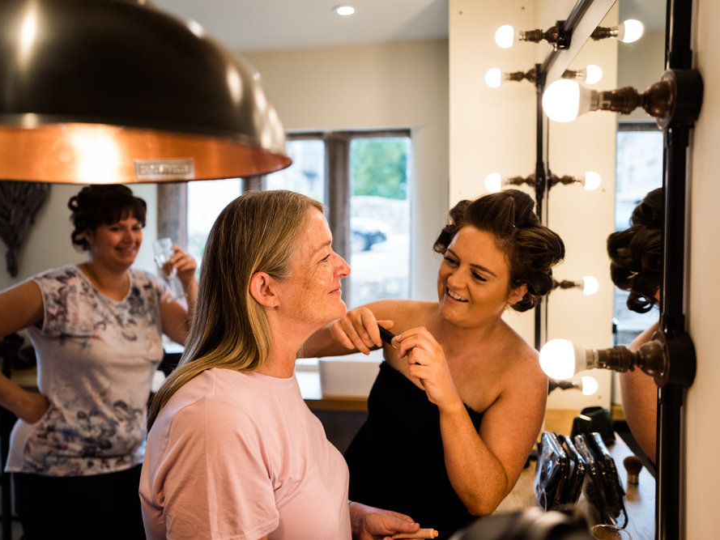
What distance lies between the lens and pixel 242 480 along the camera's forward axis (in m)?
0.91

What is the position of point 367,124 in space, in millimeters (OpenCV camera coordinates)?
(48, -963, 3863)

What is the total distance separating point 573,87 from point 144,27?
530 mm

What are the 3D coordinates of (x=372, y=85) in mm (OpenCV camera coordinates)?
(80, -1208, 3824)

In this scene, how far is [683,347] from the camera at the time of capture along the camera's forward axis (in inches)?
28.2

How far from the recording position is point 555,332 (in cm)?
200

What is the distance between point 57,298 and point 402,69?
8.76 ft

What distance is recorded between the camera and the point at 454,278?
4.39 feet

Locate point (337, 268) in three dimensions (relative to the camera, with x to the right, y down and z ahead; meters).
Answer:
(-0.05, 0.00, 1.18)

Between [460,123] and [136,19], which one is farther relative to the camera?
[460,123]

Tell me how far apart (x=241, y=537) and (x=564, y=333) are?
50.5 inches

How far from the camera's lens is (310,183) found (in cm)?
421

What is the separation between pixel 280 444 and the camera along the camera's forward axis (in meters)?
1.04

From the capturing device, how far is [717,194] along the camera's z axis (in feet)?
2.14

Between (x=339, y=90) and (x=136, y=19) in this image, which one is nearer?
(x=136, y=19)

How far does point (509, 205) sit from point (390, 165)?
2.77 meters

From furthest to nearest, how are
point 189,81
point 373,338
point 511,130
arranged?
point 511,130
point 373,338
point 189,81

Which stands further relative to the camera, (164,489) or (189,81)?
(164,489)

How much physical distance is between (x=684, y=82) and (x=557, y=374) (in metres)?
0.39

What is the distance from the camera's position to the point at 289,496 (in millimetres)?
1045

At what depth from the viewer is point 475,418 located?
4.32 ft

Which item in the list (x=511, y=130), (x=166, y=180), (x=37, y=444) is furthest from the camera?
(x=511, y=130)

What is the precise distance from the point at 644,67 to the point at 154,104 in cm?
75
